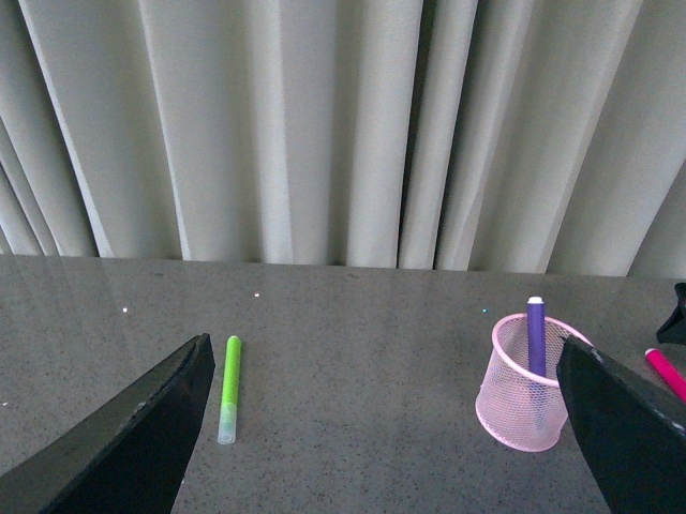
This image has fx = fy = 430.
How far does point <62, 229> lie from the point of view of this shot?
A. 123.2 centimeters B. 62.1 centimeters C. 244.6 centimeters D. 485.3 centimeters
B.
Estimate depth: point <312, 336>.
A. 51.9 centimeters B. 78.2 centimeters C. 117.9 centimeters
A.
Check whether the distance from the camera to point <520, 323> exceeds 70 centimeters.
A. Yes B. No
B.
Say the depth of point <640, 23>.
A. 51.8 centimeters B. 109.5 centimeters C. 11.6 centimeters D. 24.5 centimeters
A.
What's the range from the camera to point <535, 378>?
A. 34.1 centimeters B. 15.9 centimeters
A.
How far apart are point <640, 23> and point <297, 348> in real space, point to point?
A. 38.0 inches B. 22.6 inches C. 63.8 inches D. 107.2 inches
B.
